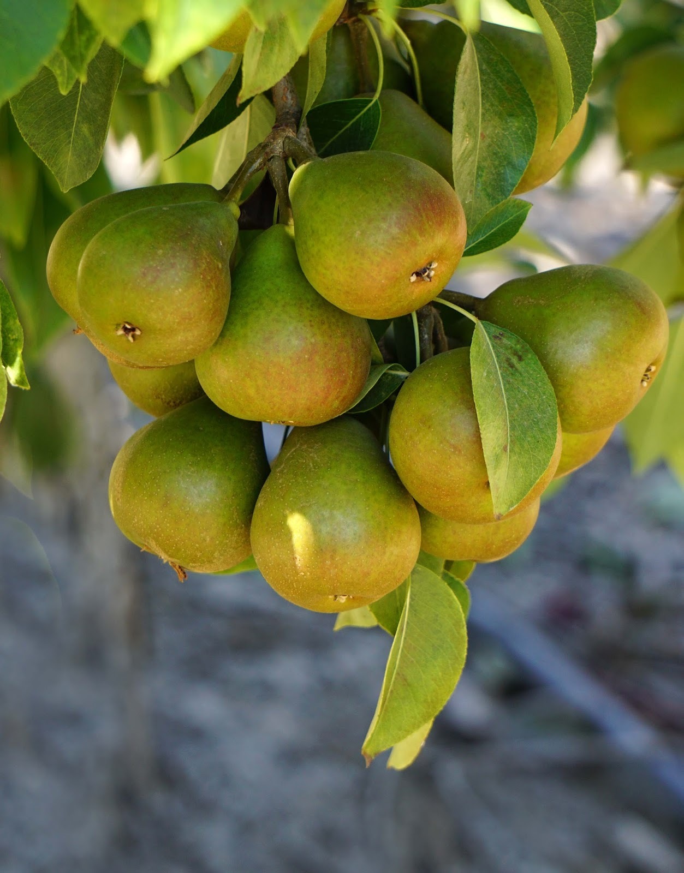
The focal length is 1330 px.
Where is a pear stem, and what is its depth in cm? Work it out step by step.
Location: (280, 187)
Edge pixels: (275, 155), (287, 223)
Size in pixels = √((287 - 275)² + (223 - 155)²) = 69 px
Real size ≈ 2.6 cm
Depth = focal length × real size / size in pixels = 1330 × 2.6 / 69 = 50.1 cm
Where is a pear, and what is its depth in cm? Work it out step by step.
Location: (283, 343)
Edge pixels: (259, 237), (302, 423)
Size in pixels = √((302 - 259)² + (423 - 237)²) = 191 px
Real size ≈ 6.9 cm
Depth = focal length × real size / size in pixels = 1330 × 6.9 / 191 = 48.0 cm
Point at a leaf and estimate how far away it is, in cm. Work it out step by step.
Location: (419, 663)
Edge pixels: (369, 762), (444, 583)
Size in pixels = √((444 - 369)² + (762 - 583)²) = 194 px
Real size ≈ 7.7 cm
Depth = focal length × real size / size in pixels = 1330 × 7.7 / 194 = 52.8 cm
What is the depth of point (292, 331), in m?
0.47
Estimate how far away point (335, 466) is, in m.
0.50
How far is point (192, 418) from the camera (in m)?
0.53
